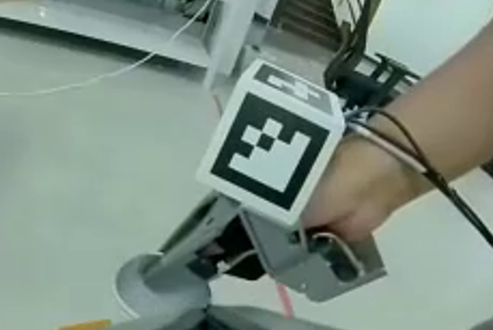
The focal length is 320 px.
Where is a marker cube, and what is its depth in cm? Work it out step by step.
Location: (276, 141)
Opposite edges: (219, 116), (324, 168)
Size in pixels = √((324 - 219)² + (168 - 116)²) = 117 px
Real size ≈ 7.0 cm
Distance = focal length · real size / size in pixels = 320 · 7.0 / 117 = 19.1 cm
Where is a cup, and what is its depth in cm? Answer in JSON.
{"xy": [158, 283], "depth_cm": 24.5}
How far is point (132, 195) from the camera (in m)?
1.043
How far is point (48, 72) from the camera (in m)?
1.605
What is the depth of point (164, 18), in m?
2.678
